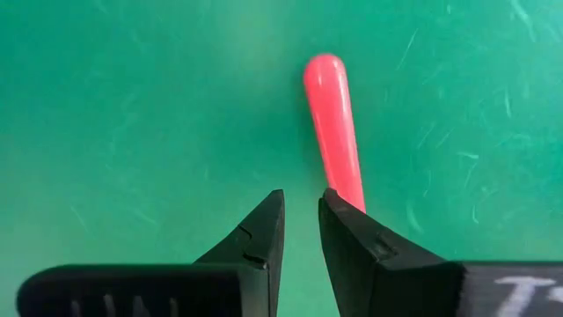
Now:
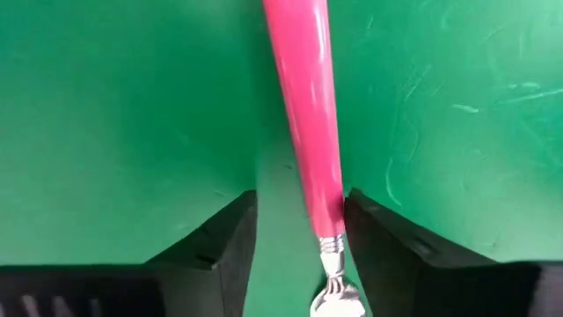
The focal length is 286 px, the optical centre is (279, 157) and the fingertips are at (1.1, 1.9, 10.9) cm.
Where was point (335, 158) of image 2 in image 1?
[356, 183]
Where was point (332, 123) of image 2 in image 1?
[353, 156]
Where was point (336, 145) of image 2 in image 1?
[357, 174]
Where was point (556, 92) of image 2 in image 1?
[543, 142]
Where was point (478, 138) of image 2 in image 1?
[482, 178]
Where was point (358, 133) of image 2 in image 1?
[383, 173]
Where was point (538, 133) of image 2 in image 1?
[535, 174]
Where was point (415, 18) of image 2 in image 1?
[418, 92]
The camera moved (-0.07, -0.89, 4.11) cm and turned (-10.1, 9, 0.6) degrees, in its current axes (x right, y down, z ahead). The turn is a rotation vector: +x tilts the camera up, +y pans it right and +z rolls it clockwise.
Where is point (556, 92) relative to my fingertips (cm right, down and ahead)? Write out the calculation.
Match in image 1: (543, 142)
Lens distortion: small
Corrected for the turn = (543, 142) rotated by (10.1, -9, -0.6) degrees = (474, 93)
Shift in x = 474 - 556 = -82 px
Pixels from centre = 474 - 279 = 195 px
Depth = (focal length * move right - pixels from centre * move ahead) / shift = (286 * (-0.07) - 195 * 4.11) / (-82) = (-20.02 - 801.45) / (-82) = -821.47 / (-82) = 10.0 cm
Right of the camera = (x - centre x) * depth / focal length = (556 - 279) * 10.0 / 286 = 9.7 cm
Down from the camera = (y - centre y) * depth / focal length = (92 - 157) * 10.0 / 286 = -2.3 cm
From the fingertips = (right, down, depth) - fingertips = (9.7, -2.3, 10.0) - (1.1, 1.9, 10.9) = (8.6, -4.2, -0.9) cm
Between the fingers? no
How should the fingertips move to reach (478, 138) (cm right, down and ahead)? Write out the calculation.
Match in image 1: (482, 178)
Lens distortion: small
Corrected for the turn = (482, 178) rotated by (10.1, -9, -0.6) degrees = (421, 126)
Shift in x = 421 - 478 = -57 px
Pixels from centre = 421 - 279 = 142 px
Depth = (focal length * move right - pixels from centre * move ahead) / shift = (286 * (-0.07) - 142 * 4.11) / (-57) = (-20.02 - 583.62) / (-57) = -603.64 / (-57) = 10.6 cm
Right of the camera = (x - centre x) * depth / focal length = (478 - 279) * 10.6 / 286 = 7.4 cm
Down from the camera = (y - centre y) * depth / focal length = (138 - 157) * 10.6 / 286 = -0.7 cm
From the fingertips = (right, down, depth) - fingertips = (7.4, -0.7, 10.6) - (1.1, 1.9, 10.9) = (6.3, -2.6, -0.3) cm
Between the fingers? no
